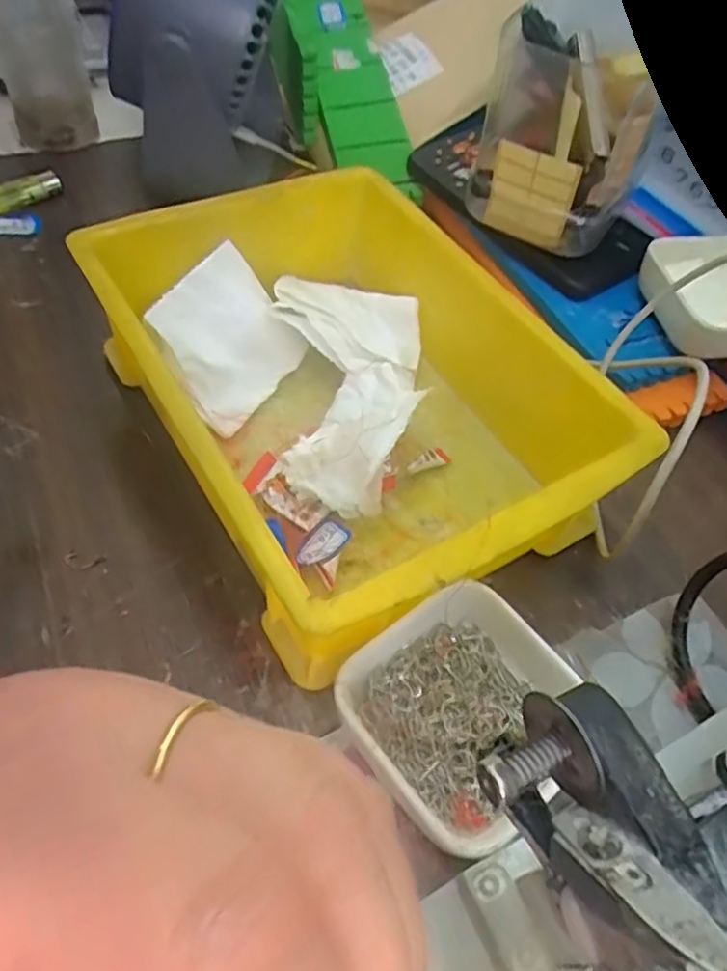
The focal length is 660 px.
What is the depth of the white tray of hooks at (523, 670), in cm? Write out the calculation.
Endpoints: (341, 665), (513, 836)
Real size ≈ 9.5 cm
Apparent size = √((513 − 341)² + (836 − 665)²) = 243 px
Depth = focal length × real size ÷ apparent size = 660 × 9.5 ÷ 243 = 25.8 cm
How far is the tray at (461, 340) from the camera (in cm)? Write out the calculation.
Endpoints: (69, 235), (328, 686)
Real size ≈ 25.3 cm
Apparent size = √((328 − 69)² + (686 − 235)²) = 520 px
Depth = focal length × real size ÷ apparent size = 660 × 25.3 ÷ 520 = 32.1 cm
